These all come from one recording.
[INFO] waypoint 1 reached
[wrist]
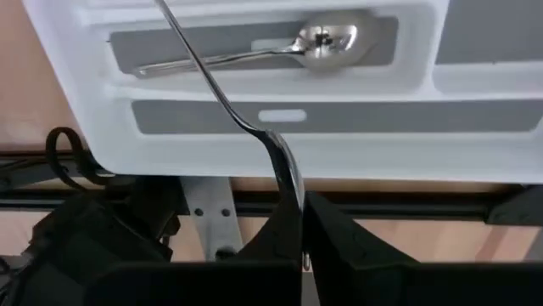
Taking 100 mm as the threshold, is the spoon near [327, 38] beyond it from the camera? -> Yes.
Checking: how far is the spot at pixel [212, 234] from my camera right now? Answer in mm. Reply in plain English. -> The depth is 318 mm.
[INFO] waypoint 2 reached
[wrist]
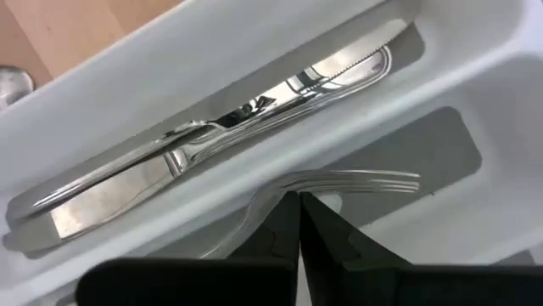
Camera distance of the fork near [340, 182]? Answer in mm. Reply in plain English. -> About 135 mm from the camera.
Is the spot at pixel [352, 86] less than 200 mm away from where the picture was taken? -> Yes.
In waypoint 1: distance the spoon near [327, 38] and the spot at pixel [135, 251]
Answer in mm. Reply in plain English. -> Best guess: 199 mm.
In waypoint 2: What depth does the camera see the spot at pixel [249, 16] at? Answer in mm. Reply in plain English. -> It's 131 mm away.
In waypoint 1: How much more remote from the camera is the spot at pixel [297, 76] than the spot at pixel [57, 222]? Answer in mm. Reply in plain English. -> The spot at pixel [297, 76] sits 47 mm further back.
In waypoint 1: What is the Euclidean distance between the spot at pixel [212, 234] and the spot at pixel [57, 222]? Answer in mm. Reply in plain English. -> Around 170 mm.
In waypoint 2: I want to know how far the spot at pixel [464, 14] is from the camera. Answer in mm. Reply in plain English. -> About 126 mm from the camera.
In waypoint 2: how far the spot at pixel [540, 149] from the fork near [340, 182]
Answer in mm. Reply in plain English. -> Just about 93 mm.
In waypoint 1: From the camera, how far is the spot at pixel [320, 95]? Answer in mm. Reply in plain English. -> I'd say 195 mm.
